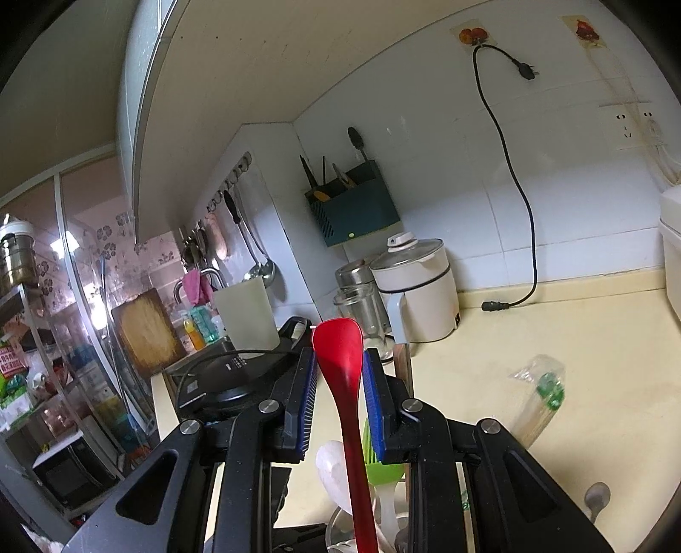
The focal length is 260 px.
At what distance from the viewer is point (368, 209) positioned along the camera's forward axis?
58.5 cm

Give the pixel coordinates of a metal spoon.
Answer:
(596, 502)

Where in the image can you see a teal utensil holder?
[357, 212]

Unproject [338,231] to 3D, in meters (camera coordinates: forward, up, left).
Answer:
(0.676, 0.155, -0.005)

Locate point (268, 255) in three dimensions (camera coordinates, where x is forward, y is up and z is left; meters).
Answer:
(0.757, 0.103, 0.201)

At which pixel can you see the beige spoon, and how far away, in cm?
(336,468), 14.1 cm

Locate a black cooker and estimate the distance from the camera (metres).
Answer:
(230, 379), 0.477 metres

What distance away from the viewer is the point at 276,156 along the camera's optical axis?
66.3 cm

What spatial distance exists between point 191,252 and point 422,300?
1.155m

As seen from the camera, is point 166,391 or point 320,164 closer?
point 320,164

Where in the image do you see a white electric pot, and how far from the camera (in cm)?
(422, 297), 48.3 cm

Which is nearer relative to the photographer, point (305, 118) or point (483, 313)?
point (483, 313)

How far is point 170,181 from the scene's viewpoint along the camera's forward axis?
27.83 inches

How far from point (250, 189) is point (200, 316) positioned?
2.868 feet

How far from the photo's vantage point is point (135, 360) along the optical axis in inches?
41.01

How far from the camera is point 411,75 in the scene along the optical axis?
1.387ft

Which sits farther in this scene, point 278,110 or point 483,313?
point 278,110

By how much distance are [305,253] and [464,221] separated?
16.19 inches

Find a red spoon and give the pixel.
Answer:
(340, 362)

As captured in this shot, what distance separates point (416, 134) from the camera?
1.621 ft

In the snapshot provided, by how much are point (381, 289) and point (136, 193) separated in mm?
823

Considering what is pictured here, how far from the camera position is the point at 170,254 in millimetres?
1266

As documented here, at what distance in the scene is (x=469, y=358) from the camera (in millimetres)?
413
